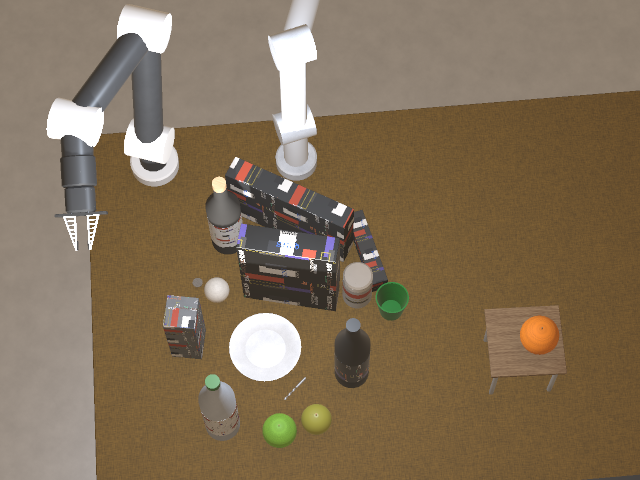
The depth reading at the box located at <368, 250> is 3.38 m.
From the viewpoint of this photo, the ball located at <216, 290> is 3.34 m away.
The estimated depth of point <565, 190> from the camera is 3.49 m.
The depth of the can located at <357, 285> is 3.27 m.
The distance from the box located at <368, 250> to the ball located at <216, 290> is 0.35 m.
